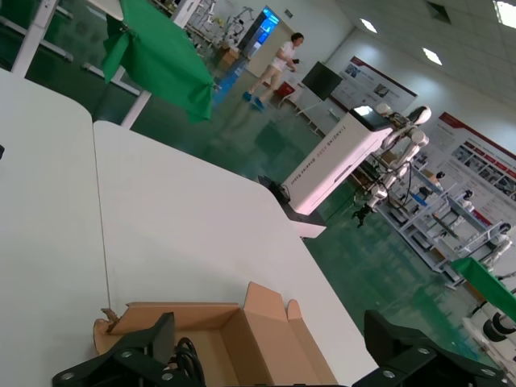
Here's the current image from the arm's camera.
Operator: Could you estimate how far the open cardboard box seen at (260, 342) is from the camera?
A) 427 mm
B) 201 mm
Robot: A
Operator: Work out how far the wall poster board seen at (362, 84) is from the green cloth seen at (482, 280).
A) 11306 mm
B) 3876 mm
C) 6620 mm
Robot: B
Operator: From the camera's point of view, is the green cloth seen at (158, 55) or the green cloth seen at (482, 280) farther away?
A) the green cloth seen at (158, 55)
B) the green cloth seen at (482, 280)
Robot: B
